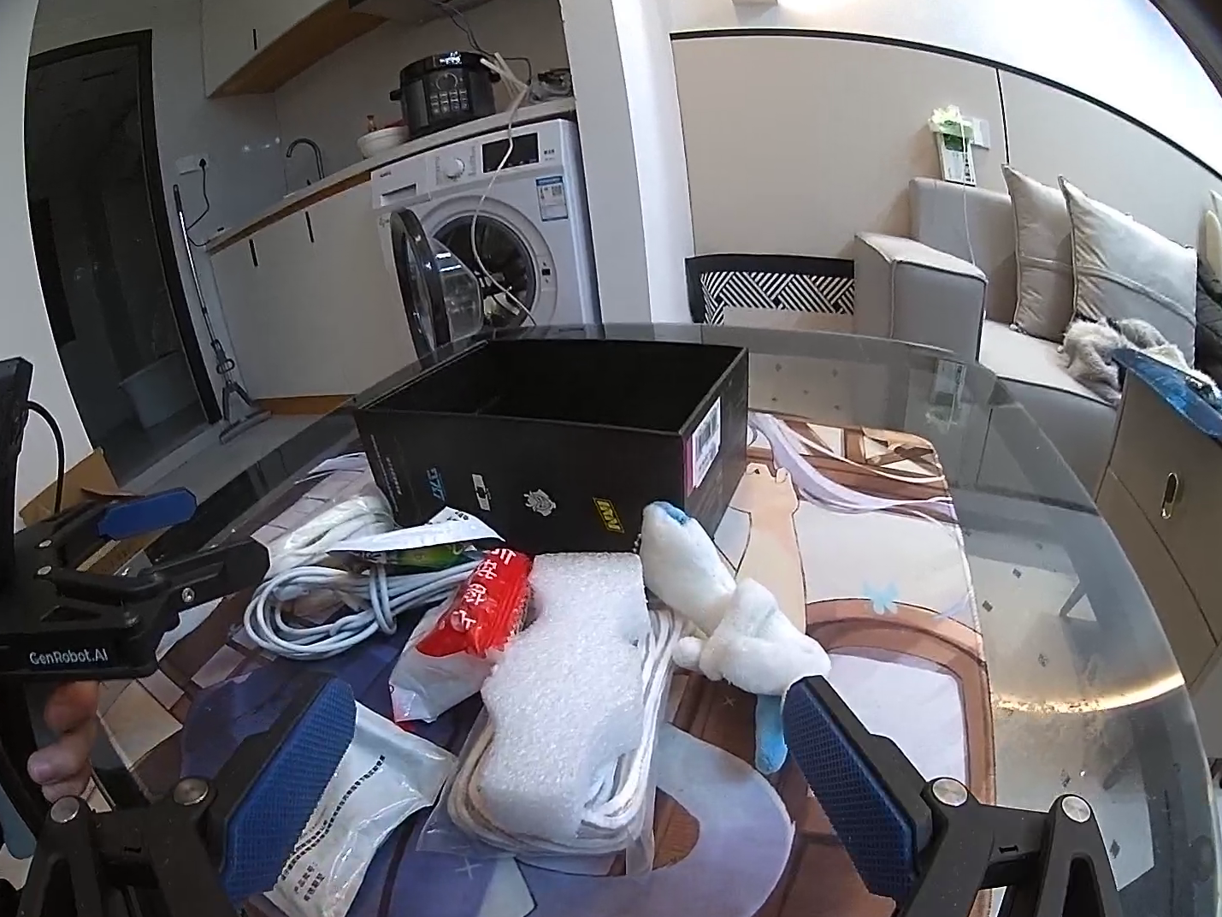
Prompt: I'm curious how wide the white foam sheet at (564, 690) is.
Response: 0.041 meters

Prompt: Tell me which of the white foam sheet at (564, 690) and the box at (554, 440) is more distant from the lens.
Response: the box

Prompt: Estimate depth: the washing machine.
Response: 1.158 meters

Prompt: Any idea how far the box at (554, 440) is from the washing machine at (531, 262)?
Response: 1.154 meters

